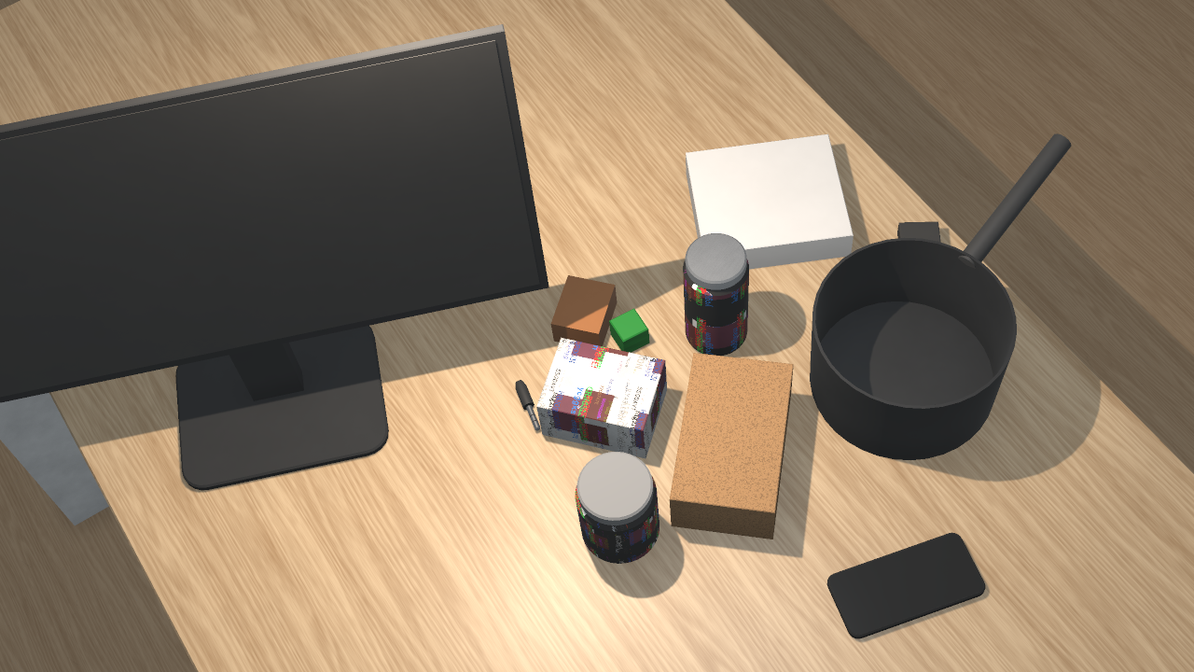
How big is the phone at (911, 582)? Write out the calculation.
Real size ≈ 14.2 cm
Edge pixels: (837, 609), (973, 561)
Size in the image = √((973 - 837)² + (609 - 561)²) = 144 px
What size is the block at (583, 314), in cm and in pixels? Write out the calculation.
Real size ≈ 7.0 cm
Edge pixels: (578, 341), (590, 280)
Size in the image = √((590 - 578)² + (341 - 280)²) = 62 px
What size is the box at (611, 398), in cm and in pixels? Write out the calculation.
Real size ≈ 12.1 cm
Edge pixels: (544, 383), (660, 410)
Size in the image = √((660 - 544)² + (410 - 383)²) = 119 px
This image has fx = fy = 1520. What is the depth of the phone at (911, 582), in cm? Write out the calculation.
Distance from the camera = focal length · real size / size in the image = 1520 · 14.2 / 144 = 149.9 cm
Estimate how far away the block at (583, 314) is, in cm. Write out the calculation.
Distance from the camera = focal length · real size / size in the image = 1520 · 7.0 / 62 = 171.6 cm
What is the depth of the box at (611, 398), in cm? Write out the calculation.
Distance from the camera = focal length · real size / size in the image = 1520 · 12.1 / 119 = 154.6 cm
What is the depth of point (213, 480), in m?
1.59
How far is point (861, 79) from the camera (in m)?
3.01
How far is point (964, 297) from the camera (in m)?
1.60
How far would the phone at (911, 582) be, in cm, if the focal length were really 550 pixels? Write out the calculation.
Distance from the camera = focal length · real size / size in the image = 550 · 14.2 / 144 = 54.2 cm
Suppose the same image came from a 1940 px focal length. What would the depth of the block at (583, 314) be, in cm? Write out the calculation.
Distance from the camera = focal length · real size / size in the image = 1940 · 7.0 / 62 = 219.0 cm
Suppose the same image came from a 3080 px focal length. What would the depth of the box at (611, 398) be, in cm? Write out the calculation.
Distance from the camera = focal length · real size / size in the image = 3080 · 12.1 / 119 = 313.2 cm
